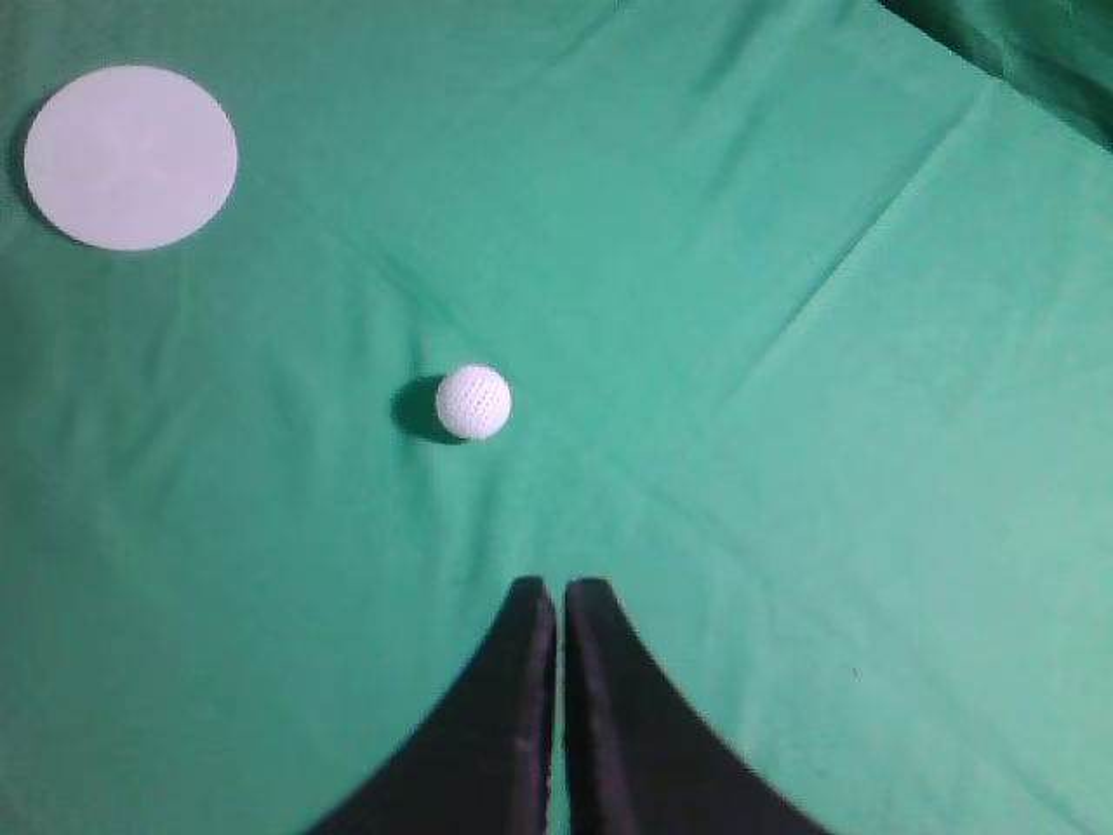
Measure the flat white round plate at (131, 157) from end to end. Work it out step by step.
Actual size ≈ 12.9 cm
Opposite edges: (23, 158), (239, 158)
Size in pixels = 239 − 23 = 216 px
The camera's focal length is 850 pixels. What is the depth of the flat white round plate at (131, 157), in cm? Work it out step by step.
Depth = focal length × actual size ÷ size in pixels = 850 × 12.9 ÷ 216 = 50.8 cm
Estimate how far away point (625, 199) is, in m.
0.535
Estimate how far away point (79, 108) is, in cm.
54.1
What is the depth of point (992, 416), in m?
0.489
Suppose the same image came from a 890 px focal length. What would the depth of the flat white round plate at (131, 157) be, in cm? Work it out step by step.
Depth = focal length × actual size ÷ size in pixels = 890 × 12.9 ÷ 216 = 53.2 cm
